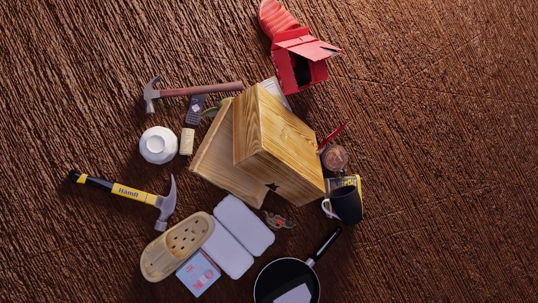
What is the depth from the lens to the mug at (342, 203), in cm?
113.9
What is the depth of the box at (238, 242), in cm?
117.6
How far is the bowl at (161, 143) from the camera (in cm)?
114.8
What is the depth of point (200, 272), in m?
1.092
